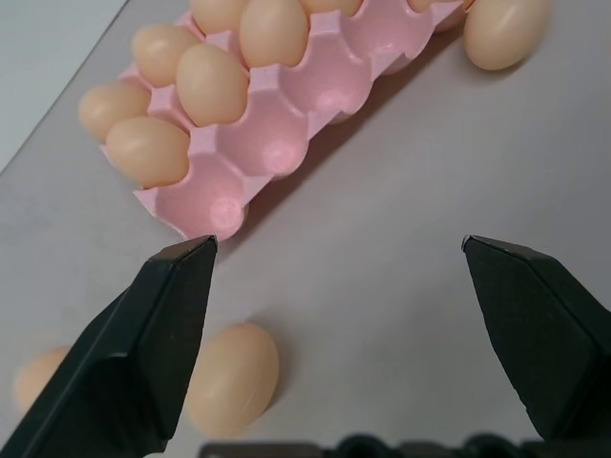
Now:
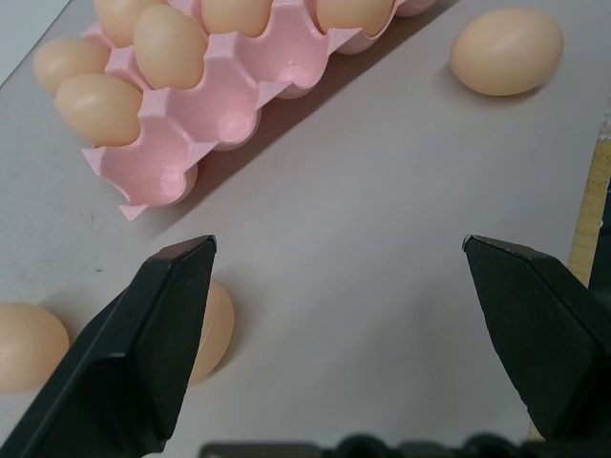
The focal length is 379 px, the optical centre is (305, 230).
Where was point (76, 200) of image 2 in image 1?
[127, 240]
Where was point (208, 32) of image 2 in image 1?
[248, 67]
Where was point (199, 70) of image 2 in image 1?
[241, 104]
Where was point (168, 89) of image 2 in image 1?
[215, 125]
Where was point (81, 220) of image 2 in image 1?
[134, 259]
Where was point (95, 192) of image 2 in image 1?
[145, 230]
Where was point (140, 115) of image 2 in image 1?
[190, 154]
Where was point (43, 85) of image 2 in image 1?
[89, 131]
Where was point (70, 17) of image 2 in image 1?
[100, 59]
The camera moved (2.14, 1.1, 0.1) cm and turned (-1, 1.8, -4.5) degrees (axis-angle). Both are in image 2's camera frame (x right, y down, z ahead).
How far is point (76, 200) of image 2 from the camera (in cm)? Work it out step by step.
In image 1: (127, 240)
Lens distortion: small
With the camera's turn undone = (127, 240) rotated by (1, -1.8, 4.5) degrees = (112, 219)
Disparity in x = 112 - 76 = 36 px
Pixels from centre = 112 - 305 = -193 px
Depth = (focal length · move right - pixels from centre · move ahead) / disparity = (379 · 2.14 - (-193) · 0.1) / 36 = (811.06 - (-19.3)) / 36 = 830.36 / 36 = 23.1 cm
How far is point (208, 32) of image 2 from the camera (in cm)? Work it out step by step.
In image 1: (248, 67)
Lens distortion: small
With the camera's turn undone = (248, 67) rotated by (1, -1.8, 4.5) degrees = (249, 54)
Disparity in x = 249 - 208 = 41 px
Pixels from centre = 249 - 305 = -56 px
Depth = (focal length · move right - pixels from centre · move ahead) / disparity = (379 · 2.14 - (-56) · 0.1) / 41 = (811.06 - (-5.6)) / 41 = 816.66 / 41 = 19.9 cm
